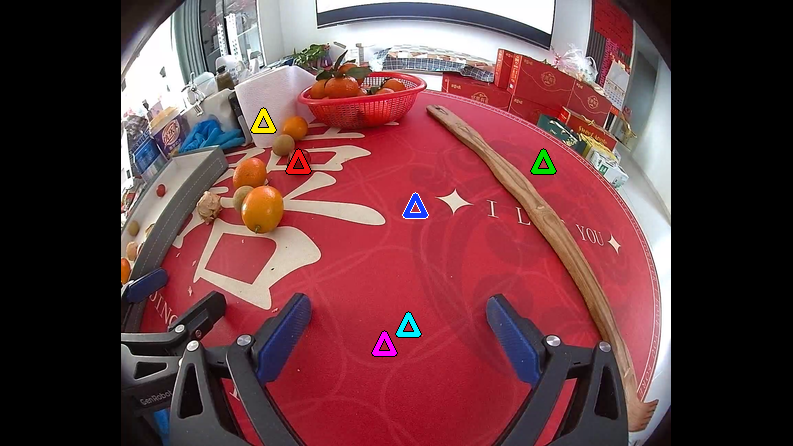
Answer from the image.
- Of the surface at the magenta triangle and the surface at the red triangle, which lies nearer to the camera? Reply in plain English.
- In the depth comparison of the surface at the magenta triangle and the surface at the red triangle, the closer one is the surface at the magenta triangle.
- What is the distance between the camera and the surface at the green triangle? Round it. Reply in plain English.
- The z-distance from the camera to the surface at the green triangle is 21 cm.
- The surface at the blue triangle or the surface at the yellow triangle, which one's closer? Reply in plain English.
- Out of the surface at the yellow triangle and the surface at the blue triangle, closest to the camera is the surface at the blue triangle.
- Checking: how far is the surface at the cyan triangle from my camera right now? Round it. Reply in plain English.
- In this image, the depth of the surface at the cyan triangle is roughly 11 cm.
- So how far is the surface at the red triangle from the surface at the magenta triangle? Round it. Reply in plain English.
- From the surface at the red triangle to the surface at the magenta triangle it is 17 cm.
